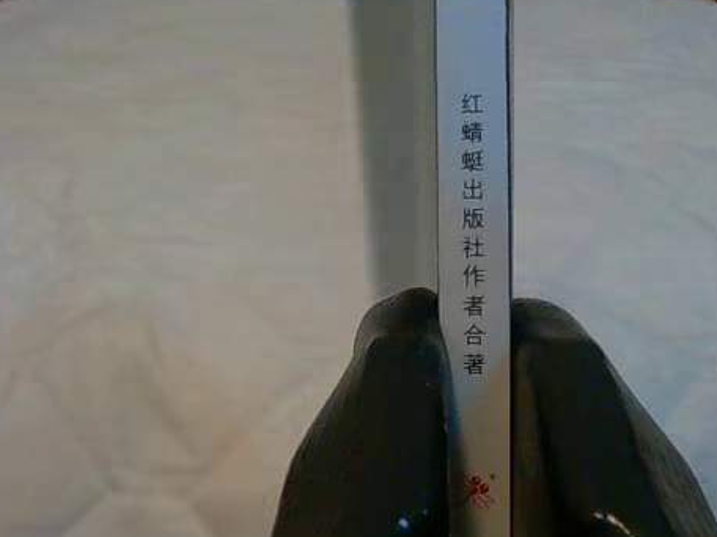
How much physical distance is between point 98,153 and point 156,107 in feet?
0.31

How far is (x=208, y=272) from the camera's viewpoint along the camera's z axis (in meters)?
0.39

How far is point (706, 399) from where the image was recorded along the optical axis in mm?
287

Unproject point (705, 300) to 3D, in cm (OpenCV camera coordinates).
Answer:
(18.9, 1.8, 32.8)

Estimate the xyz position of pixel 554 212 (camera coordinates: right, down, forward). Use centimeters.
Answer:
(13.0, -3.7, 40.8)

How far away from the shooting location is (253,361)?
33.2cm

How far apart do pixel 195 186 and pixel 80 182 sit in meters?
0.09

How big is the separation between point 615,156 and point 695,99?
5.26 inches

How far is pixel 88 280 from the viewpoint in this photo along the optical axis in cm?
39.2

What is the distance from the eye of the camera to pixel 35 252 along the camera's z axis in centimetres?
41.8

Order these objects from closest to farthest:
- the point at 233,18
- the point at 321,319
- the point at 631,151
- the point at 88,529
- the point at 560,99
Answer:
the point at 88,529 → the point at 321,319 → the point at 631,151 → the point at 560,99 → the point at 233,18

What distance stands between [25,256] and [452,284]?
402 mm

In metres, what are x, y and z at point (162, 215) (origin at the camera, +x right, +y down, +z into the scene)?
(-0.133, -0.037, 0.447)

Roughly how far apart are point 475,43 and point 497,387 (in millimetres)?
41

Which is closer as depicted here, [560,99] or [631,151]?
[631,151]

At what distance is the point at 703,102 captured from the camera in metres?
0.51

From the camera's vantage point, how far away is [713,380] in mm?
293

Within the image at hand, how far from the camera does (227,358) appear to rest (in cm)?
33.5

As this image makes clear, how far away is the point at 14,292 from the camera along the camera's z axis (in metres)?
0.39

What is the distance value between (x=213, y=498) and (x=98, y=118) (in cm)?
42.0

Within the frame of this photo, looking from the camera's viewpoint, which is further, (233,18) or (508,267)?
(233,18)

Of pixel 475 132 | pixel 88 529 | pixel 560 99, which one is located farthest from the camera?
pixel 560 99
